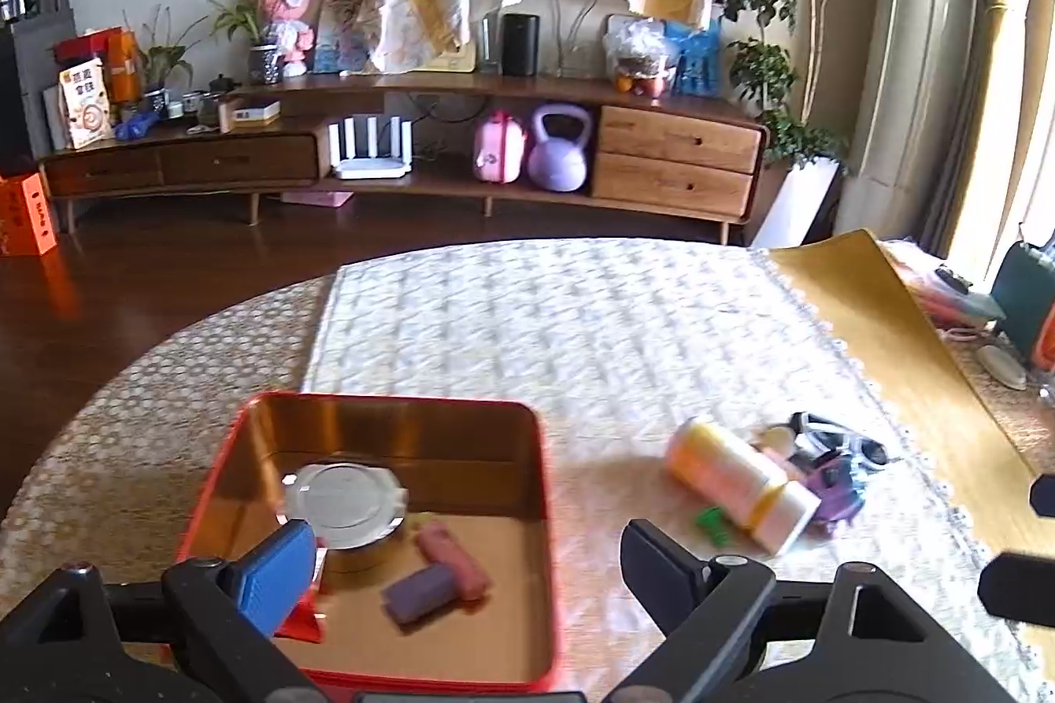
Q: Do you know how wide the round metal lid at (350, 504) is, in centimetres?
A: 6.9
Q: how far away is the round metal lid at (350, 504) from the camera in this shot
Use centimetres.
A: 32.7
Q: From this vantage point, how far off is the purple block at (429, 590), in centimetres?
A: 29.8
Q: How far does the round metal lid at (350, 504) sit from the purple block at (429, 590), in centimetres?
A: 6.8
